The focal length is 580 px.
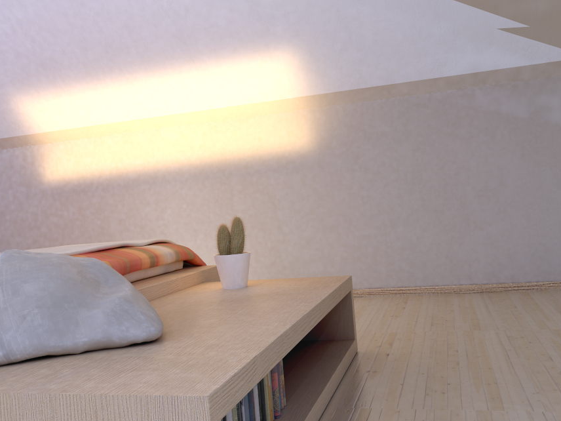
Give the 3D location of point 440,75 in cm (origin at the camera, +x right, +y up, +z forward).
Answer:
(96, 81, 350)

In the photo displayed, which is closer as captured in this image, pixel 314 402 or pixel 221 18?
pixel 314 402

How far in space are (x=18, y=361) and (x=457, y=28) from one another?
2908mm

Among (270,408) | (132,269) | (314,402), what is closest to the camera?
(270,408)

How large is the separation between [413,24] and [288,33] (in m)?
0.72

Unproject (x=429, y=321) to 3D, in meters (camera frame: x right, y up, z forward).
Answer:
(0.72, -0.53, 2.81)

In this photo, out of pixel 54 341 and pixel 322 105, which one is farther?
pixel 322 105

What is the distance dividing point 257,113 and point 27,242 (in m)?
2.07

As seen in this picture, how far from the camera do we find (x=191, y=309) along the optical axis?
1.79 m

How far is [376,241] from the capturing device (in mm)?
3701

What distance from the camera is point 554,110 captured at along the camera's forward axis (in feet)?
11.2

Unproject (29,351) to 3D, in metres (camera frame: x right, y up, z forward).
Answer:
(-0.53, -0.30, 1.22)

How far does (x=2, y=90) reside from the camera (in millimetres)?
4042

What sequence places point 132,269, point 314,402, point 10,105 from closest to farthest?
point 314,402 → point 132,269 → point 10,105

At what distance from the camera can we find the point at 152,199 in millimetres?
4119

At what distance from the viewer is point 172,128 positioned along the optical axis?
4.07 m

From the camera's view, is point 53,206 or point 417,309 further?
point 53,206

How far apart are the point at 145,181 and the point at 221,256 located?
2113 mm

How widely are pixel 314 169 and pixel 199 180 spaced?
2.67 ft

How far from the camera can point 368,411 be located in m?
1.65

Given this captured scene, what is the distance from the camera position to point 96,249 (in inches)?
83.9

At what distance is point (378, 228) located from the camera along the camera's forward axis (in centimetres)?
370

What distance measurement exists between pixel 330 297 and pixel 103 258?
809 mm
